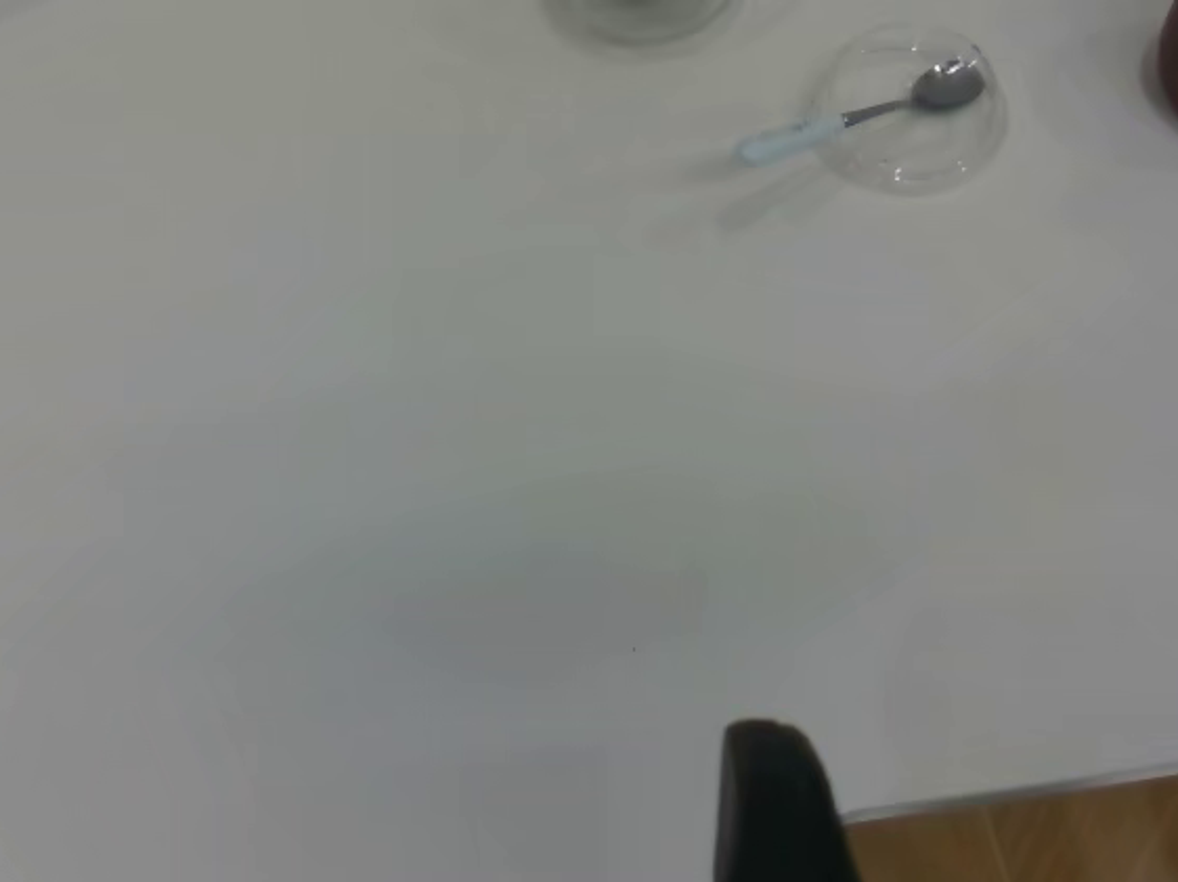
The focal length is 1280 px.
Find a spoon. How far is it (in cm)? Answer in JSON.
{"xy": [952, 84], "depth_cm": 59.5}
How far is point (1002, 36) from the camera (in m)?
0.608
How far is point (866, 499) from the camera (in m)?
0.511
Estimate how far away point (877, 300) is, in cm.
55.0
